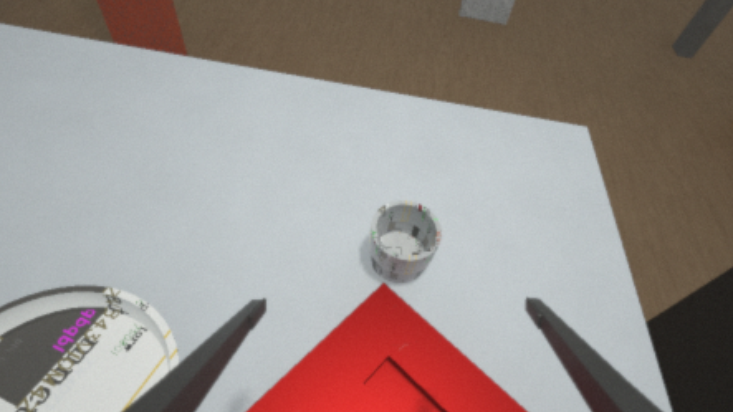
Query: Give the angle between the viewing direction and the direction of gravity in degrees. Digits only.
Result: 37
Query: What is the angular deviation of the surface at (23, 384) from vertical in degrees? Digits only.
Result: 90
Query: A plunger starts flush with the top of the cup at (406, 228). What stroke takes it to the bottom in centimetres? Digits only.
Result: 3.1
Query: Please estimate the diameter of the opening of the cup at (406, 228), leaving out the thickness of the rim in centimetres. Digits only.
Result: 4.0
